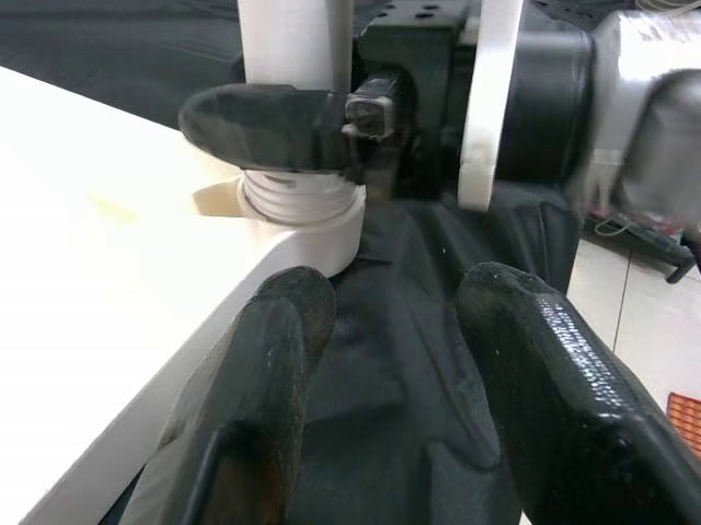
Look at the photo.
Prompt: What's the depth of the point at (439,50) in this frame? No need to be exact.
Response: Approximately 0.12 m.

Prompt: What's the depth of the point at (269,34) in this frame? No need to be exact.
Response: Approximately 0.13 m.

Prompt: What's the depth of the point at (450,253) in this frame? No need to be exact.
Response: Approximately 0.24 m.

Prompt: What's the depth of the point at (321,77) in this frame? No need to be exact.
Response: Approximately 0.14 m.

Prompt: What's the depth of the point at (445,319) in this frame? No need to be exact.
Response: Approximately 0.21 m.

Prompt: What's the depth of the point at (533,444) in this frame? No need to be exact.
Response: Approximately 0.07 m.

